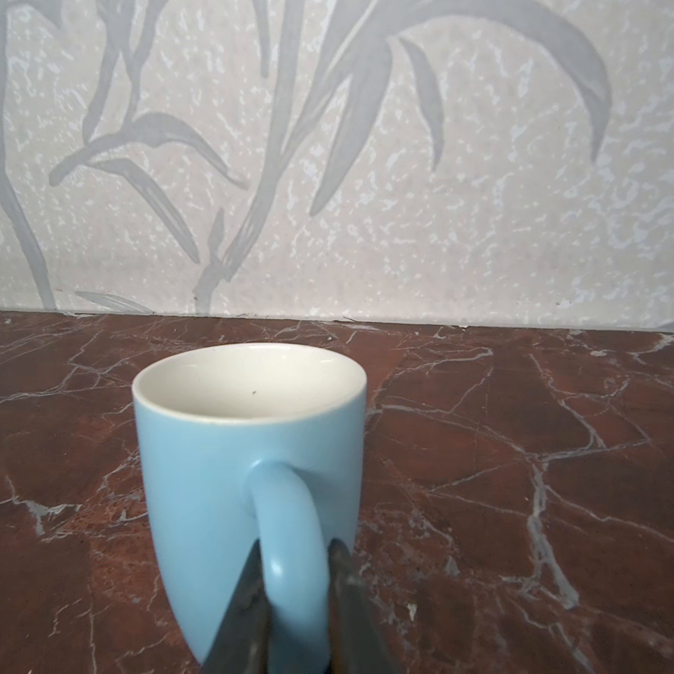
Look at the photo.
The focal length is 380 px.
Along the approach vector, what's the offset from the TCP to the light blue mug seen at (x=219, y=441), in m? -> 0.018
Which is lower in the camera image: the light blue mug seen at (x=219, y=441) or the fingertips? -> the fingertips
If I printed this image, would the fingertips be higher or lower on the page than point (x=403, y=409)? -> lower
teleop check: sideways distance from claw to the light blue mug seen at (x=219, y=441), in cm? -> left: 2.1
